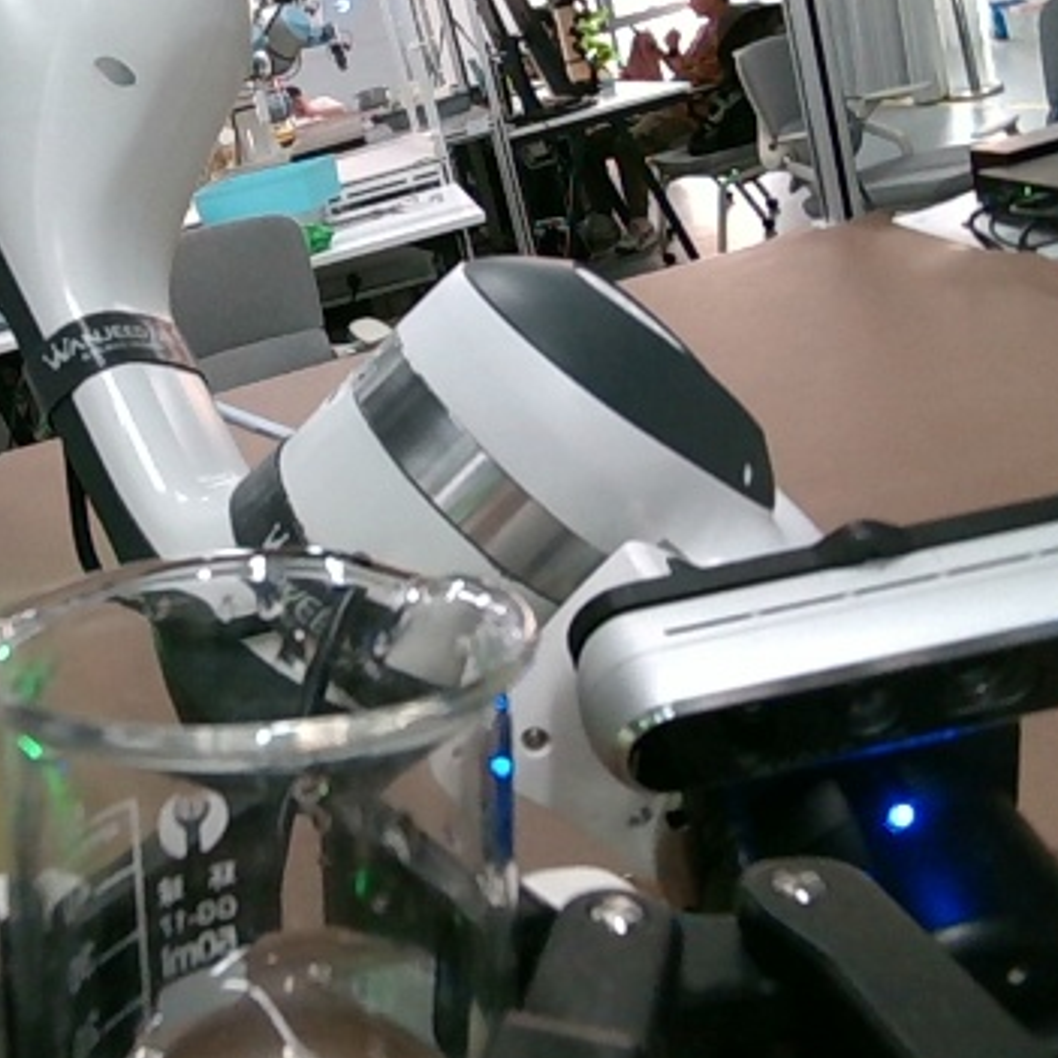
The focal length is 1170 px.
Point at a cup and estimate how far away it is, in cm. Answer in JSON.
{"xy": [263, 764], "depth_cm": 9.8}
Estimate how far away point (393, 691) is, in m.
0.130
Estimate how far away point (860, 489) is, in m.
0.749
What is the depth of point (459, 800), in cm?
10.6
